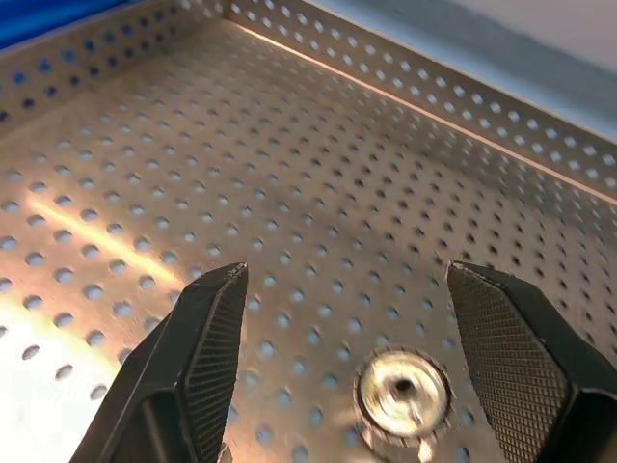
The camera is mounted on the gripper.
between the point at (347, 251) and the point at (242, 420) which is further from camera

the point at (347, 251)

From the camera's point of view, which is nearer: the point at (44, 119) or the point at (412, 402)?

the point at (412, 402)

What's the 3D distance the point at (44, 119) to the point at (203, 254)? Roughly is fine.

14 centimeters

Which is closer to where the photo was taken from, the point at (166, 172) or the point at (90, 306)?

the point at (90, 306)

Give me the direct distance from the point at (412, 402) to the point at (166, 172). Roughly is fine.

18 centimeters

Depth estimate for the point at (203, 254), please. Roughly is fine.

20 centimeters

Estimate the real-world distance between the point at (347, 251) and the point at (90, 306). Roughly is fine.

14 centimeters

